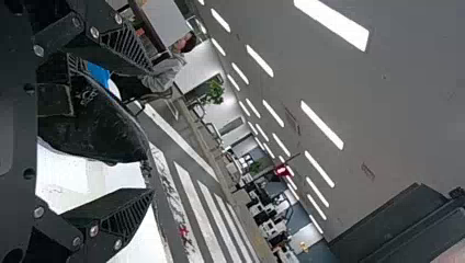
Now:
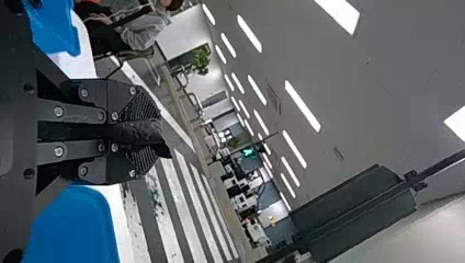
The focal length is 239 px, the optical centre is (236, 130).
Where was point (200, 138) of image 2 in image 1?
[221, 166]
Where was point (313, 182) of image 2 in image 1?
[343, 202]
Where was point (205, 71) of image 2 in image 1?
[220, 100]
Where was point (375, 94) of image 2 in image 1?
[398, 107]
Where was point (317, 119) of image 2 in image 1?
[339, 137]
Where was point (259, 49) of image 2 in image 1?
[271, 74]
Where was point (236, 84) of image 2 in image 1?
[251, 109]
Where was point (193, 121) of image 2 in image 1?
[213, 150]
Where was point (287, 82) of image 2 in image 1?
[303, 103]
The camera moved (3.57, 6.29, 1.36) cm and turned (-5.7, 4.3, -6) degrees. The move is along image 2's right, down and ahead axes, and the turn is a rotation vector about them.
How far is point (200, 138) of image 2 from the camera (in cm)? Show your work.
In image 1: (221, 166)
Lens distortion: small
Without the rotation = (221, 166) rotated by (5.7, -4.3, 6) degrees = (201, 139)
Parallax in x = 201 − 200 = 1 px, too small to triangulate
Depth by eye ≈ 796.9 cm
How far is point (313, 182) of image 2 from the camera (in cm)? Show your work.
In image 1: (343, 202)
Lens distortion: small
Without the rotation = (343, 202) rotated by (5.7, -4.3, 6) degrees = (313, 184)
Parallax in y = 184 − 182 = 2 px, too small to triangulate
Depth by eye ≈ 646.5 cm
